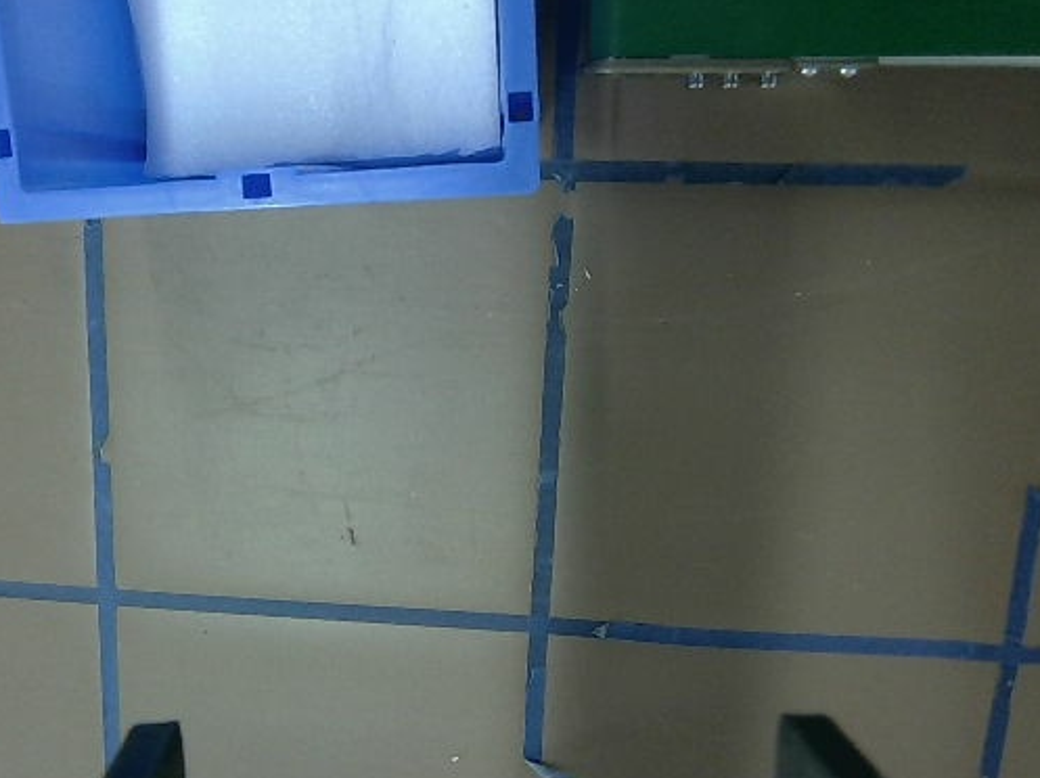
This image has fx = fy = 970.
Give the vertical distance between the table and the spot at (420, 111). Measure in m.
0.031 m

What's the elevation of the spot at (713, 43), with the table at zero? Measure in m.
0.072 m

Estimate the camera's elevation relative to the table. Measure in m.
0.488 m

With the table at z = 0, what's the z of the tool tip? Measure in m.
0.343 m

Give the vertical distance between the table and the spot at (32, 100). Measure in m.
0.120 m

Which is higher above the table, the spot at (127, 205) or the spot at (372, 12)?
the spot at (127, 205)

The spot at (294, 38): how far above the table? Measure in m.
0.031 m

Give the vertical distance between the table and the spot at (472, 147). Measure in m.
0.031 m

